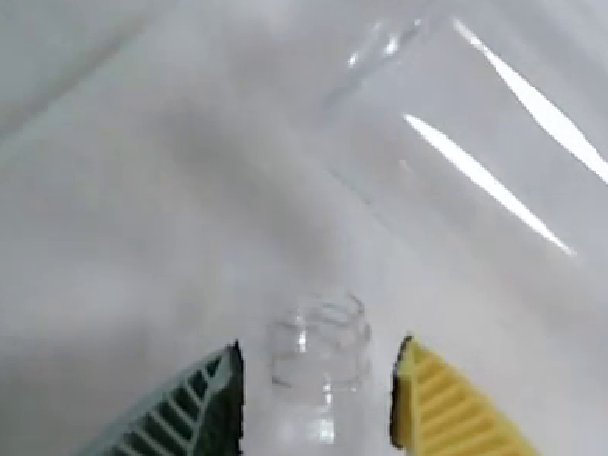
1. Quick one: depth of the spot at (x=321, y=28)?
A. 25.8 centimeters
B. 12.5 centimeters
B
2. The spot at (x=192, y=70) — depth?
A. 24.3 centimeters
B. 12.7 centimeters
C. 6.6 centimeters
B
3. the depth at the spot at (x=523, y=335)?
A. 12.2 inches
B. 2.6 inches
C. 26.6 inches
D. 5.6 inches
D
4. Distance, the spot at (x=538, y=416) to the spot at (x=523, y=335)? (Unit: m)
0.020 meters
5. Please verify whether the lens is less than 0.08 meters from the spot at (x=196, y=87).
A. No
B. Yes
A
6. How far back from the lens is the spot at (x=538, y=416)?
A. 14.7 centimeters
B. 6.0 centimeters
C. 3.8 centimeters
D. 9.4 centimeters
A
